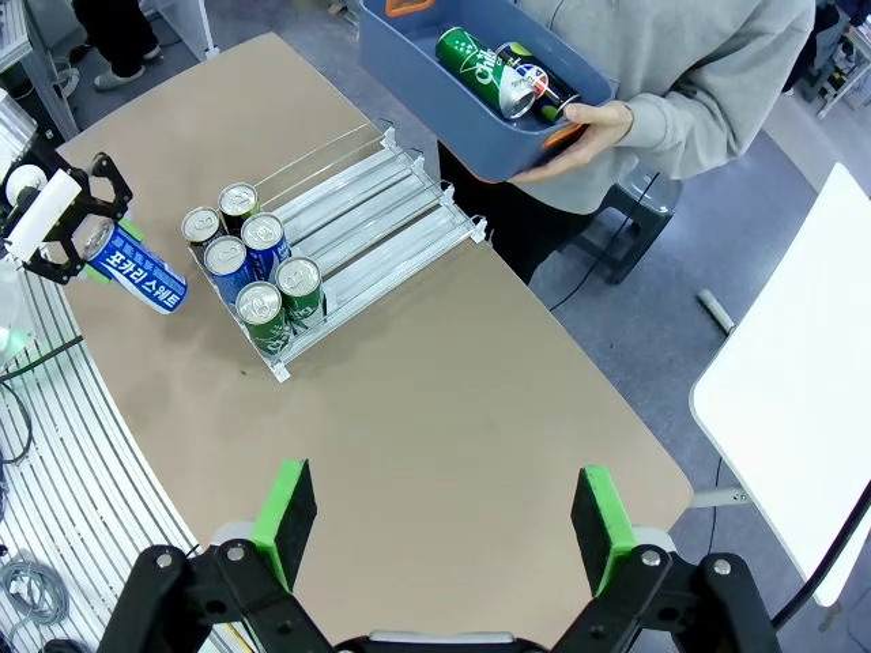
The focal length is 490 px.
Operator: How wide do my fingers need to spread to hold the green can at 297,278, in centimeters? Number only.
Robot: 4.7
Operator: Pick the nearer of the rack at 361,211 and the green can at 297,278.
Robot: green can
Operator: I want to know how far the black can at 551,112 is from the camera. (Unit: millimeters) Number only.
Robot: 512
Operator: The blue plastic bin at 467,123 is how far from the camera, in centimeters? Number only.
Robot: 49.4
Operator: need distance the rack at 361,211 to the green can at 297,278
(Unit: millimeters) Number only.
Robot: 236
